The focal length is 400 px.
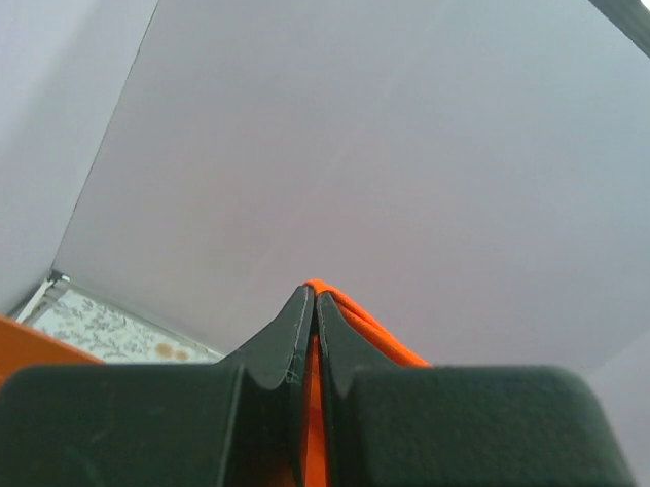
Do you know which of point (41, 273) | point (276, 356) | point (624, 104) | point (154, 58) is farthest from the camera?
point (41, 273)

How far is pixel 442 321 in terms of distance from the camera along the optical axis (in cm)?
92.3

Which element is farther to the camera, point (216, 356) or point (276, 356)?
point (216, 356)

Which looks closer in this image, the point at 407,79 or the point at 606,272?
the point at 407,79

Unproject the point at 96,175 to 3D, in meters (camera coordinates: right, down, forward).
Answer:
(-0.441, -0.132, 0.764)

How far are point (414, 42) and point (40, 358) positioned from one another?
0.755m

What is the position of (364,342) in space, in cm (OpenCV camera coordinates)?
(0.9, 2.3, 9.2)

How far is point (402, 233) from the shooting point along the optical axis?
32.52 inches

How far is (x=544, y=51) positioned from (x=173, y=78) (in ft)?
2.069

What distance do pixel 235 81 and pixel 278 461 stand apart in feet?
2.358

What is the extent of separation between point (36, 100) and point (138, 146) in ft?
0.882

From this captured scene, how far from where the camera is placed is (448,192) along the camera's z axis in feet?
2.585

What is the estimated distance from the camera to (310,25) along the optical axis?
65.5 centimetres

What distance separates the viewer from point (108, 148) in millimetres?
739

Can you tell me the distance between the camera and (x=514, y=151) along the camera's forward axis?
0.754 metres

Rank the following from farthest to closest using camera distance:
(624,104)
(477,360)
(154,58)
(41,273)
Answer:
(477,360) > (41,273) > (624,104) > (154,58)

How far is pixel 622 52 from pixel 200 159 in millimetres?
757

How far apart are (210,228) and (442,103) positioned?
503 millimetres

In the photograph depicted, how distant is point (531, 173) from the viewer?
77.2 cm

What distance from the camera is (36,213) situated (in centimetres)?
63.5

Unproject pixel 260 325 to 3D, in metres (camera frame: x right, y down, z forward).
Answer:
(-0.150, 0.191, 0.936)

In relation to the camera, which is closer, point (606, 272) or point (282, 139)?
point (282, 139)

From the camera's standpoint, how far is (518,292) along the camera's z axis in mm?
892
